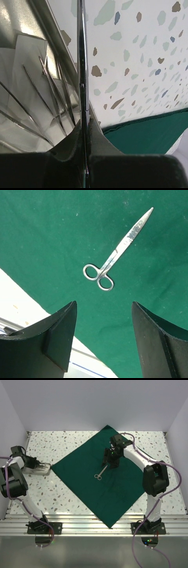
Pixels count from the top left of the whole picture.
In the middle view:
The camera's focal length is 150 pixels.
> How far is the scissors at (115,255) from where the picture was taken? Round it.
0.21 meters.
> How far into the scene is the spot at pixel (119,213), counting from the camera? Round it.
0.17 meters.
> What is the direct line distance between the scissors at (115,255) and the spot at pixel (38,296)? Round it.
0.22 meters.
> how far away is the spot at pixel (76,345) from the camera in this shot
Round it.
0.42 meters.
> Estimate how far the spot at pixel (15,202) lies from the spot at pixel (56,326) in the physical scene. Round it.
0.23 meters.
